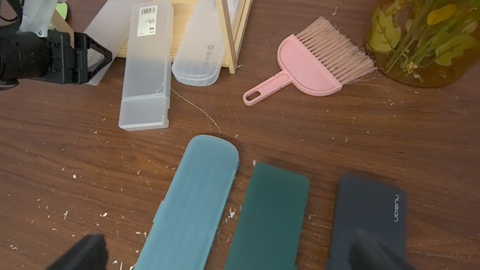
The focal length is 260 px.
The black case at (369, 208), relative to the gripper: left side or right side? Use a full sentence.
Measured against the claw, the black case at (369, 208) lies right.
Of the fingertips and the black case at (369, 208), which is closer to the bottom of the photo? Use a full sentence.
The fingertips are closer to the bottom edge than the black case at (369, 208).
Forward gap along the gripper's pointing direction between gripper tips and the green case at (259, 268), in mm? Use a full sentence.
The gripper's remaining advance to be level with the green case at (259, 268) is 116 millimeters.
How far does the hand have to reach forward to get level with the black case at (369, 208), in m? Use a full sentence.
The approach depth from the fingertips to the black case at (369, 208) is about 0.152 meters.
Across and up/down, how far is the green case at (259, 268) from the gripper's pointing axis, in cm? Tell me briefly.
Go 4.3 centimeters to the right and 18.9 centimeters down.
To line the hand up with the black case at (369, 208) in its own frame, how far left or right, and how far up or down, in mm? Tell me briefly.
It's 166 millimeters to the right and 143 millimeters down.
